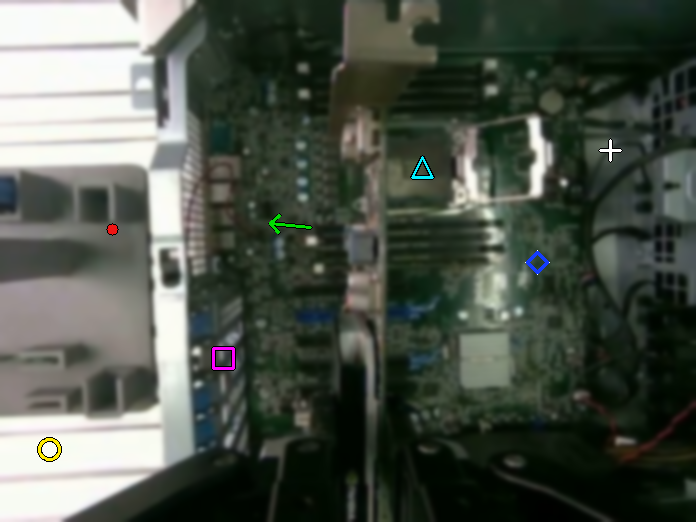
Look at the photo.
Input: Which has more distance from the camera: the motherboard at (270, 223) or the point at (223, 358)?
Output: the motherboard at (270, 223)
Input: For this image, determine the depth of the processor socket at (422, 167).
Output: ~398 mm
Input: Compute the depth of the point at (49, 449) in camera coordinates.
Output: ~409 mm
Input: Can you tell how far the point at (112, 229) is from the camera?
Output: ~404 mm
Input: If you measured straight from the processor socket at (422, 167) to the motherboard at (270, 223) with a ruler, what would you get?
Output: ~131 mm
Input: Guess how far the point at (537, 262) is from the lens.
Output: ~408 mm
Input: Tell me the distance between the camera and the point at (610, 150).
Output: ~414 mm
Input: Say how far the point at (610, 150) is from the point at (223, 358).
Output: ~354 mm
